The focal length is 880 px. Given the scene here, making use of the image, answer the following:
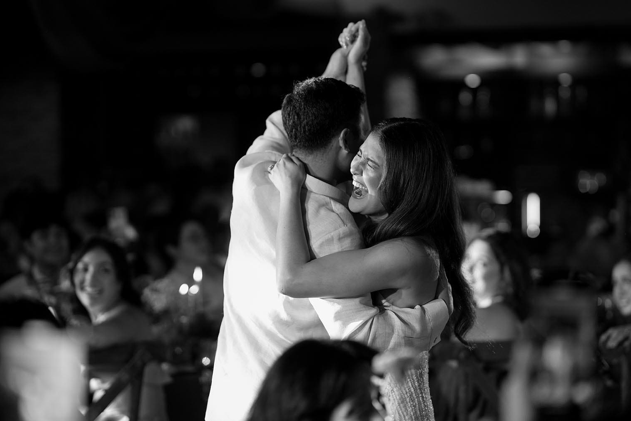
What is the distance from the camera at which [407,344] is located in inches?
81.8

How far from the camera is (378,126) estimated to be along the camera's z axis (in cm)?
216

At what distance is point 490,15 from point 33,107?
5303 millimetres

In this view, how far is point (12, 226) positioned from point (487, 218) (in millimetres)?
6515

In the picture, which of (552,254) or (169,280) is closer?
(169,280)

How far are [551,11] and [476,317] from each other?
26.1 ft

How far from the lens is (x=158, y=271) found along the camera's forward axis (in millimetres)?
6076

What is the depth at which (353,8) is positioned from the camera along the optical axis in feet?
33.3

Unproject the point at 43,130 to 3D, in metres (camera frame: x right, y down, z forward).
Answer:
(-3.16, -0.93, 10.25)

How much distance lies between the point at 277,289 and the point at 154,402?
1.67m

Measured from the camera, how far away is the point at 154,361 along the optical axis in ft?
11.7

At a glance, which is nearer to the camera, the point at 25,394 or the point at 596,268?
the point at 25,394

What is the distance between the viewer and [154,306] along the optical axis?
176 inches

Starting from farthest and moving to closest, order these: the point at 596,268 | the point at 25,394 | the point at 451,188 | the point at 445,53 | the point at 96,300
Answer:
1. the point at 445,53
2. the point at 596,268
3. the point at 96,300
4. the point at 451,188
5. the point at 25,394

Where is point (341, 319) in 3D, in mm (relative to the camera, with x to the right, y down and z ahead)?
(59, 254, 2055)

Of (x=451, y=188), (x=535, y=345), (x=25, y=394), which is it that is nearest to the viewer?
(x=25, y=394)

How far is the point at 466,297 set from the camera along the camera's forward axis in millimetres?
2317

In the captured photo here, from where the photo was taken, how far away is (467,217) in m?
9.53

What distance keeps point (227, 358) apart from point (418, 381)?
0.50 metres

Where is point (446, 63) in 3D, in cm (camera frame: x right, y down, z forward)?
(176, -197, 1185)

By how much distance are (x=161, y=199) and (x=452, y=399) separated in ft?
15.5

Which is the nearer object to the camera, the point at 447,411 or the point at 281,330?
the point at 281,330

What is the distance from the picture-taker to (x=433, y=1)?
32.6 ft
